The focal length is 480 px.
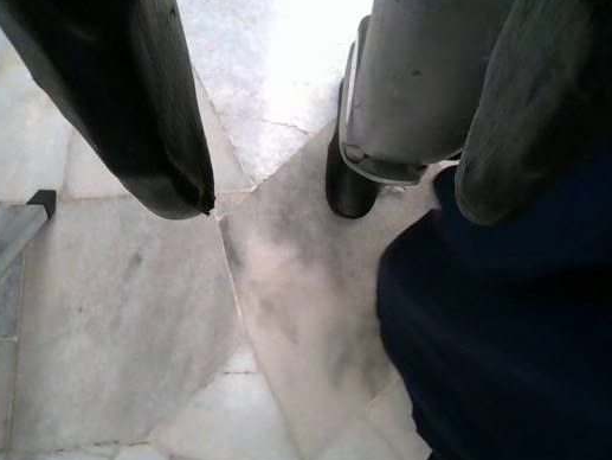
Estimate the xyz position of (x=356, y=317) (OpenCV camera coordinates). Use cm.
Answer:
(6.7, 11.3, 62.2)

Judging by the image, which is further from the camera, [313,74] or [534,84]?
[313,74]

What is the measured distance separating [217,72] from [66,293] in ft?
1.15

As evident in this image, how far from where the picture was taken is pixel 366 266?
0.62m

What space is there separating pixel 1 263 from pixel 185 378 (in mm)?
255

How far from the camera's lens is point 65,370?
659 mm

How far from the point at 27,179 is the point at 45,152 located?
0.04 meters

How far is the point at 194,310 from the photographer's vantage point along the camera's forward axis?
63.2cm

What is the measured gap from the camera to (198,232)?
2.051ft

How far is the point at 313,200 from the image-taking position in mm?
622

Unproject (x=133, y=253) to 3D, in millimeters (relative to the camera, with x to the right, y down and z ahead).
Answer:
(-224, 30, 633)

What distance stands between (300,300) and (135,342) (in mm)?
224

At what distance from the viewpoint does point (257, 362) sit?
63.2cm

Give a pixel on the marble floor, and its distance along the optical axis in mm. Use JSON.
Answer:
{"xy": [116, 334], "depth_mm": 645}

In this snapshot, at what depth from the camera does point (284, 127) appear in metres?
0.63

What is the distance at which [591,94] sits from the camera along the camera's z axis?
2.31 inches

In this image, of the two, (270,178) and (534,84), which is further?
(270,178)

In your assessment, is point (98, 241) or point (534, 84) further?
point (98, 241)
